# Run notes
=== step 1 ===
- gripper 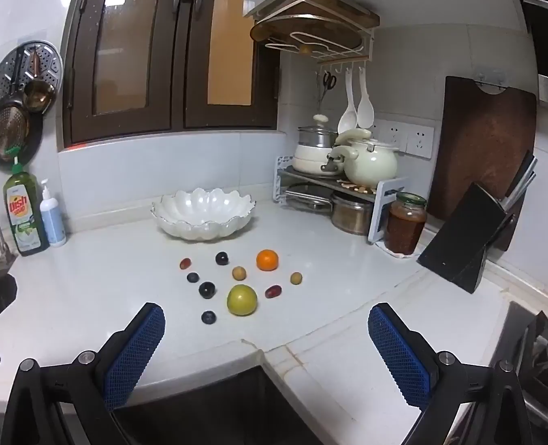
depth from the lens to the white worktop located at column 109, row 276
Close to 0.421 m.
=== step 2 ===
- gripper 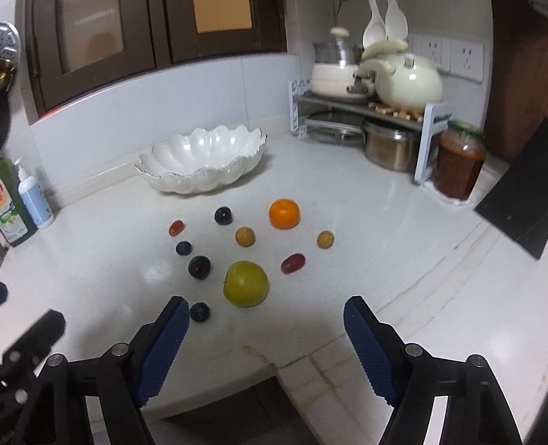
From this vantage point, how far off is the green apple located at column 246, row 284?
About 0.236 m from the camera.
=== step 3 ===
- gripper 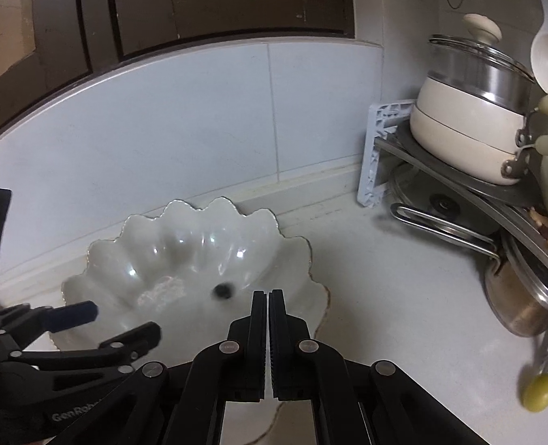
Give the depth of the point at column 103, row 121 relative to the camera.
Roughly 0.213 m.
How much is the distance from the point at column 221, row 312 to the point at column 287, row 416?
Estimated: 0.130 m.
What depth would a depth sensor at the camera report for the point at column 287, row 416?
That's 0.172 m.
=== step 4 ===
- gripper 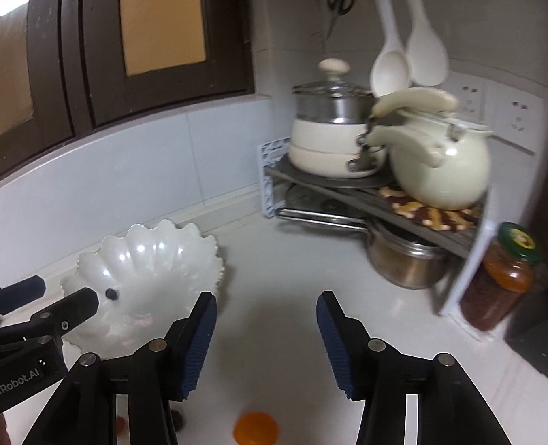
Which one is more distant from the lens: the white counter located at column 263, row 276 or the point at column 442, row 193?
The white counter located at column 263, row 276 is the more distant one.
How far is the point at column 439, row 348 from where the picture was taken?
Estimated at 0.250 m.
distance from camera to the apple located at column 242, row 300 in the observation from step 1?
Around 0.353 m.
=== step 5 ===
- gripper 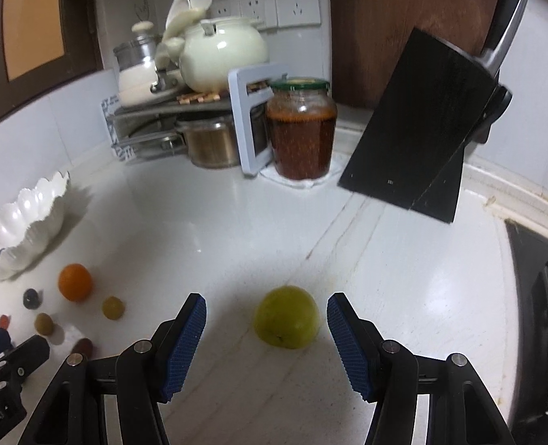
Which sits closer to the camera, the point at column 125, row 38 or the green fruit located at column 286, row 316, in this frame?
Pretty sure it's the green fruit located at column 286, row 316.
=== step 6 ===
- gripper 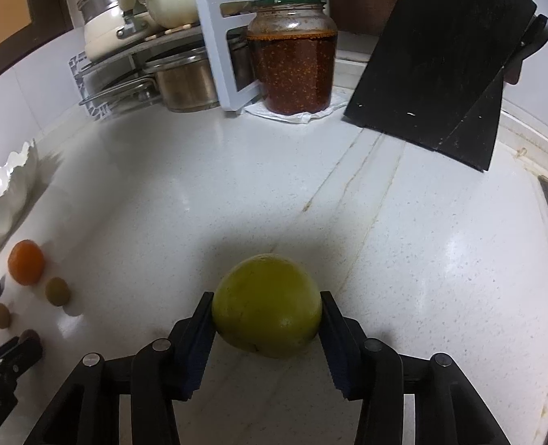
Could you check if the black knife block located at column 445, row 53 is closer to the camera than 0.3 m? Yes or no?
yes
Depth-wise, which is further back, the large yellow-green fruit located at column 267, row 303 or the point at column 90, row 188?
The more distant is the point at column 90, row 188.
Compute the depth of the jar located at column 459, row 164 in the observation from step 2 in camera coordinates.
0.354 m or so.
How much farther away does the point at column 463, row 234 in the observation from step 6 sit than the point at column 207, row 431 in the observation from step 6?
by 0.060 m
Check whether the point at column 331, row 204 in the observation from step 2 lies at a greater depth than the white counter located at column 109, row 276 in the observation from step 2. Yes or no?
yes
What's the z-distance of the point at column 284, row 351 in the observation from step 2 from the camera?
0.212 m, roughly.
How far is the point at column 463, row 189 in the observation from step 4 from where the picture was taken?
Maybe 0.248 m.
